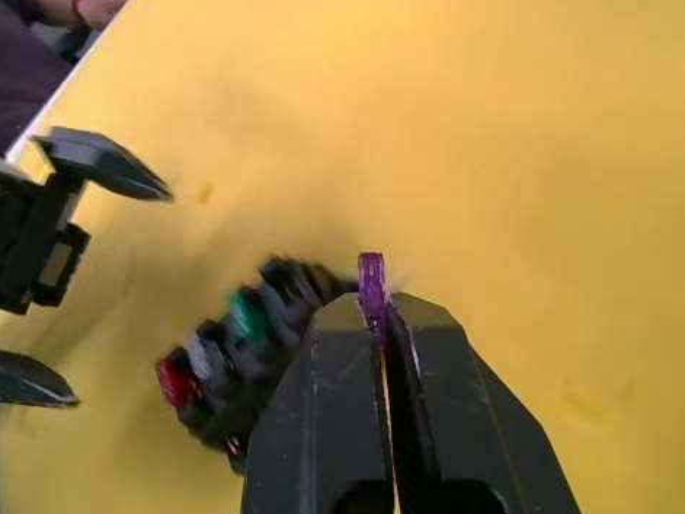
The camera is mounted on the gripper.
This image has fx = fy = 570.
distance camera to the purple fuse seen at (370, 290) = 4 in.
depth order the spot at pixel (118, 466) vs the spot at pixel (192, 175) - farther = The spot at pixel (192, 175).
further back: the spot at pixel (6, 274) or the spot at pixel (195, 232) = The spot at pixel (195, 232).
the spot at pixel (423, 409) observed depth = 3 in.
